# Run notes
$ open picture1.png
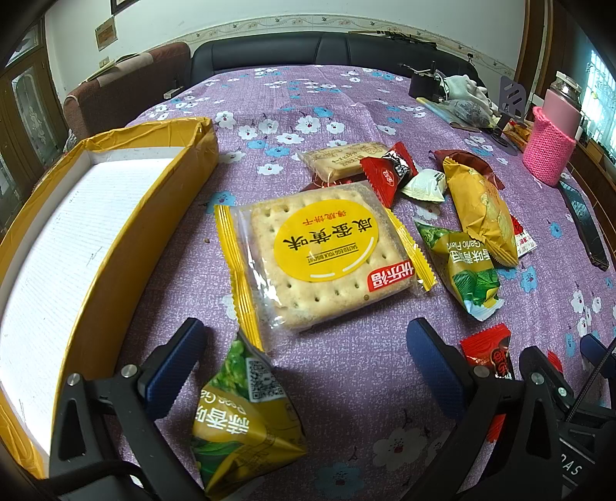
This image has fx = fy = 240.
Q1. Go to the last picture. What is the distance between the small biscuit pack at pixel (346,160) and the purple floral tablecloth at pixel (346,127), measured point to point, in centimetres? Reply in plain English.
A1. distance from the small biscuit pack at pixel (346,160) to the purple floral tablecloth at pixel (346,127) is roughly 8.4 cm

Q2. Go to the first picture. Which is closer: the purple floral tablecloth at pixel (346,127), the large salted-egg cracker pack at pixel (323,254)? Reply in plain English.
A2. Of the purple floral tablecloth at pixel (346,127) and the large salted-egg cracker pack at pixel (323,254), nearest the camera position is the large salted-egg cracker pack.

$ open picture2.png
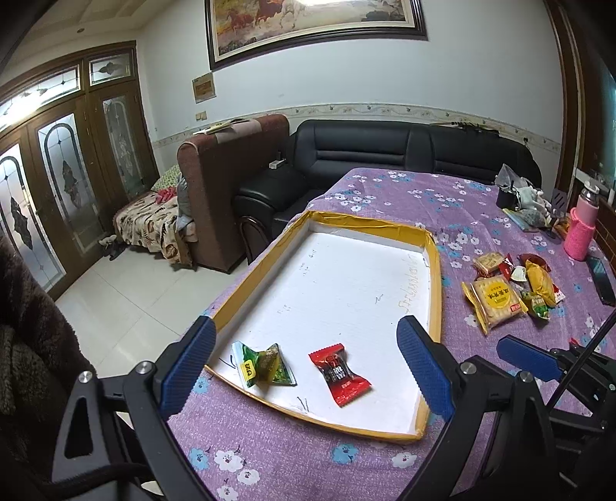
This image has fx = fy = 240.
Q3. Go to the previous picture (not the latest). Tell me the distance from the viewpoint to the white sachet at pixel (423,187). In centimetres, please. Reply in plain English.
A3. The distance between the lens and the white sachet at pixel (423,187) is 15.4 cm.

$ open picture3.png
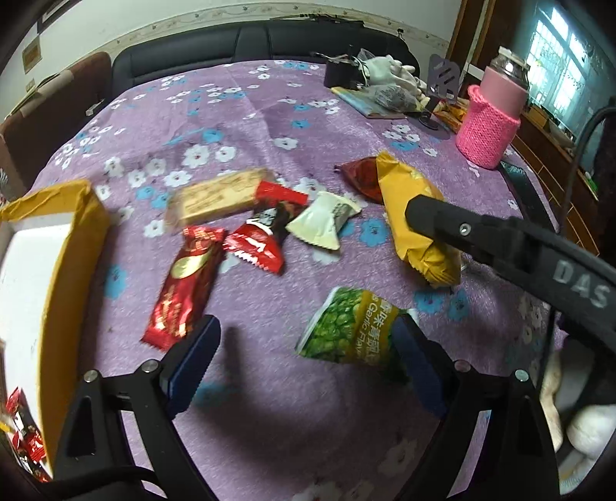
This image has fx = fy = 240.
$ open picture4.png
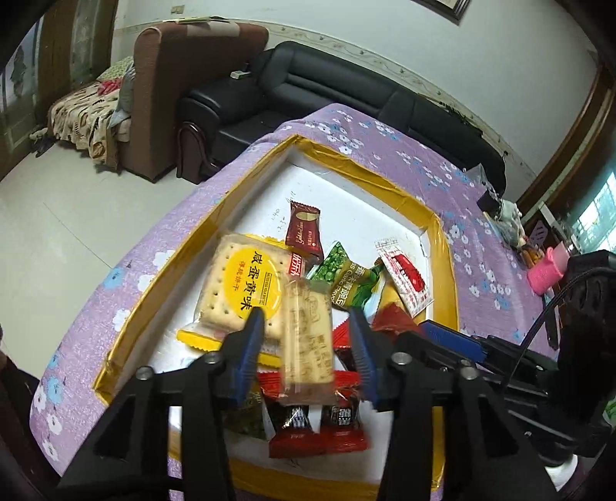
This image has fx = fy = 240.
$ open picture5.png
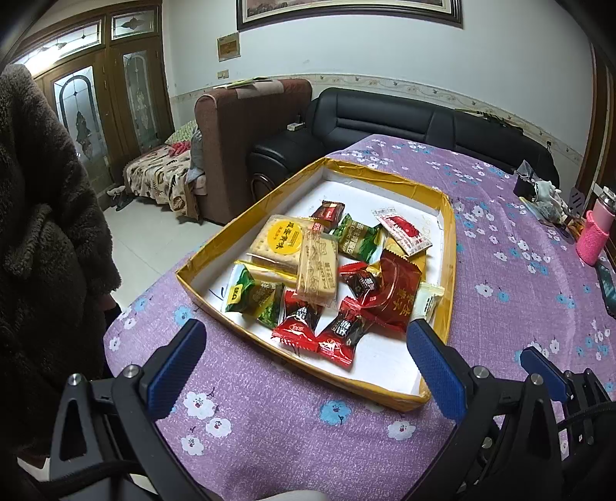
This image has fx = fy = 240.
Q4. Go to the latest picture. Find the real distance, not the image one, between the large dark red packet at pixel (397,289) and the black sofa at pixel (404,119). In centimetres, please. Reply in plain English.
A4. Taking depth into account, the large dark red packet at pixel (397,289) and the black sofa at pixel (404,119) are 145.7 cm apart.

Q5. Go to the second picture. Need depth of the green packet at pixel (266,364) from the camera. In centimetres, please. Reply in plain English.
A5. The depth at the green packet at pixel (266,364) is 20.9 cm.

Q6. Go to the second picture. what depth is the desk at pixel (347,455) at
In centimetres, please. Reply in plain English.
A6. The desk at pixel (347,455) appears at a camera distance of 14.7 cm.

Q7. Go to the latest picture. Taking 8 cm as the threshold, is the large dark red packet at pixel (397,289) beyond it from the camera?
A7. Yes

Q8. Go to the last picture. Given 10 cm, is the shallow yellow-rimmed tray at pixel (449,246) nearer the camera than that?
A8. No

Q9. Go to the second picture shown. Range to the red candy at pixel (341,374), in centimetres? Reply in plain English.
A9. The estimated depth of the red candy at pixel (341,374) from the camera is 20.7 cm.

